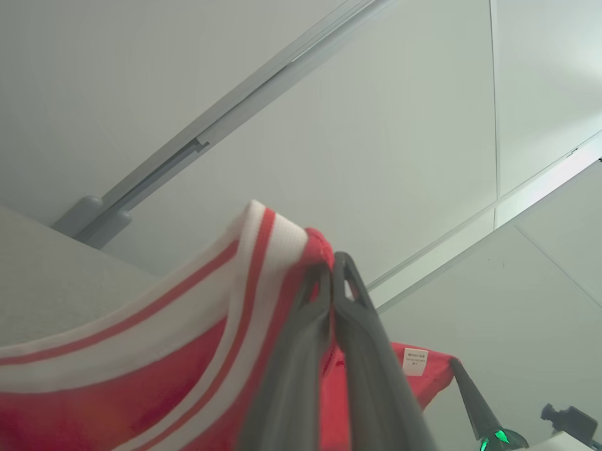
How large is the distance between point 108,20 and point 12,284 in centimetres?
43.6

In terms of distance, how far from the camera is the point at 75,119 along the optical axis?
0.591 metres

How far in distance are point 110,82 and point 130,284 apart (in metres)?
0.377

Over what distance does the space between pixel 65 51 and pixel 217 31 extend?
0.792 feet

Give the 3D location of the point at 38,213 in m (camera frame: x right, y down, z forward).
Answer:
(-0.556, -0.026, 0.699)

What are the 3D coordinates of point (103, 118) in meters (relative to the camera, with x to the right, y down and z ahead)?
(-0.369, -0.201, 0.604)

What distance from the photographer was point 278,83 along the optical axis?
0.655m

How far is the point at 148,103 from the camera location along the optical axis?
2.001ft

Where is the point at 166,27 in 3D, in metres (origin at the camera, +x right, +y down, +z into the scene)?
(-0.227, -0.335, 0.529)

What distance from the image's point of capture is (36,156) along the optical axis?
618mm

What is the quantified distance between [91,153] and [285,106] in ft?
1.320

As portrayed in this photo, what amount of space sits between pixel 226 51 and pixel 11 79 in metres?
0.344

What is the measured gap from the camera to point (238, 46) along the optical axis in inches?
22.94

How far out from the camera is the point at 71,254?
0.360 meters

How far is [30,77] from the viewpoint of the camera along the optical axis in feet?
1.707

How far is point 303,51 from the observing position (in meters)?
0.613

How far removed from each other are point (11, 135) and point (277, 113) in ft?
1.595

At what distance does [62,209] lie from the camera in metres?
0.714
